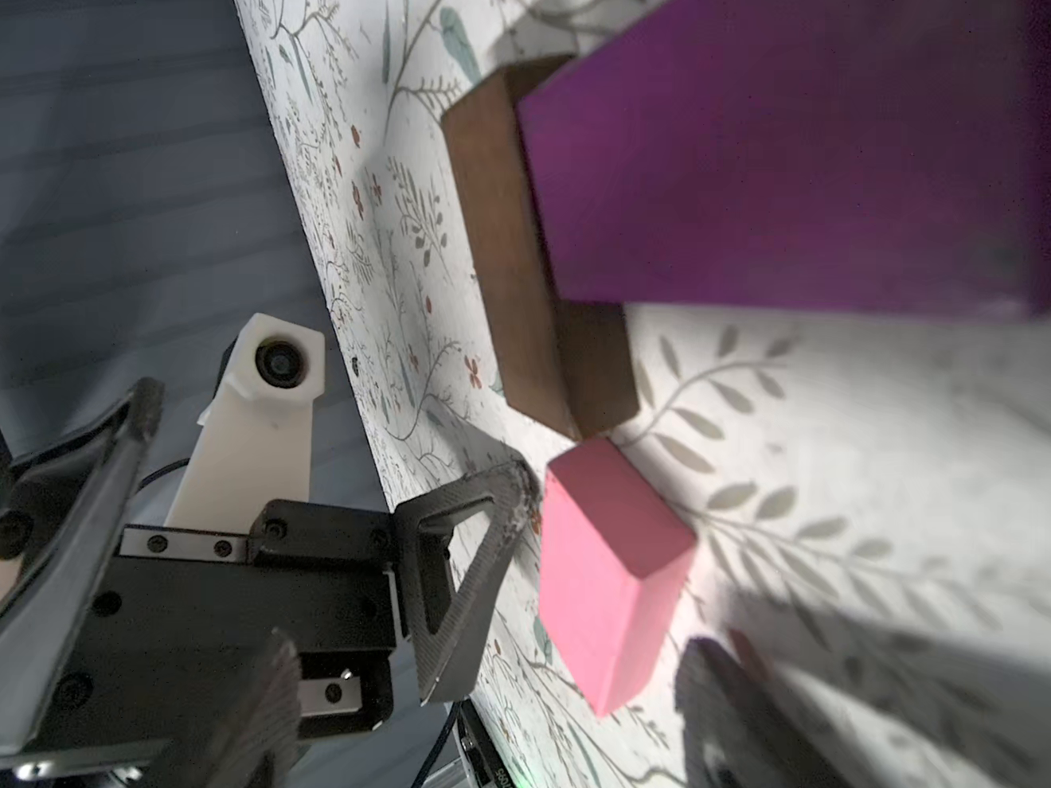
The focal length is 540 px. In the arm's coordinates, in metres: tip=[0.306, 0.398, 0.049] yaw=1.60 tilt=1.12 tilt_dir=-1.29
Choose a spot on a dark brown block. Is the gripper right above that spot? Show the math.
Dark brown block: at (564, 347)
Spot straight below the gripper: (600, 610)
Gap right in the picture ≈ -0.023 m
Gap up in the picture ≈ 0.043 m
Picture right, in the arm's axes = (cos(yaw), sin(yaw)) = (cos(1.60), sin(1.60)) = (-0.029, 1.000)
Picture up, in the arm's axes = (-sin(yaw), cos(yaw)) = (-1.000, -0.029)
Move = gap right × picture right + gap up × picture up = -0.023 × (-0.029, 1.000) + 0.043 × (-1.000, -0.029) = (-0.042, -0.024) m
New position = tip + move = (0.306, 0.398) + (-0.042, -0.024) = (0.264, 0.374) m
Length of the move = √((-0.042)² + (-0.024)²) = 0.048 m
Lined up (within 0.02 m)? 0.048 ≥ 0.02, so no
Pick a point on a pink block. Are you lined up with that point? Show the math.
Pink block: at (617, 546)
Spot straight below the gripper: (600, 610)
Gap right in the picture ≈ -0.002 m
Gap up in the picture ≈ 0.017 m
Picture right, in the arm's axes = (cos(yaw), sin(yaw)) = (cos(1.60), sin(1.60)) = (-0.029, 1.000)
Picture up, in the arm's axes = (-sin(yaw), cos(yaw)) = (-1.000, -0.029)
Move = gap right × picture right + gap up × picture up = -0.002 × (-0.029, 1.000) + 0.017 × (-1.000, -0.029) = (-0.017, -0.002) m
New position = tip + move = (0.306, 0.398) + (-0.017, -0.002) = (0.289, 0.396) m
Length of the move = √((-0.017)² + (-0.002)²) = 0.017 m
Lined up (within 0.02 m)? 0.017 < 0.02, so yes
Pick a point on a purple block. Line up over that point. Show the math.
Purple block: at (866, 128)
Spot straight below the gripper: (600, 610)
Gap right in the picture ≈ 0.014 m
Gap up in the picture ≈ 0.088 m
Picture right, in the arm's axes = (cos(yaw), sin(yaw)) = (cos(1.60), sin(1.60)) = (-0.029, 1.000)
Picture up, in the arm's axes = (-sin(yaw), cos(yaw)) = (-1.000, -0.029)
Move = gap right × picture right + gap up × picture up = 0.014 × (-0.029, 1.000) + 0.088 × (-1.000, -0.029) = (-0.088, 0.011) m
New position = tip + move = (0.306, 0.398) + (-0.088, 0.011) = (0.218, 0.409) m
Length of the move = √((-0.088)² + 0.011²) = 0.089 m
Lined up to begin with (within 0.02 m)? 0.089 ≥ 0.02, so no
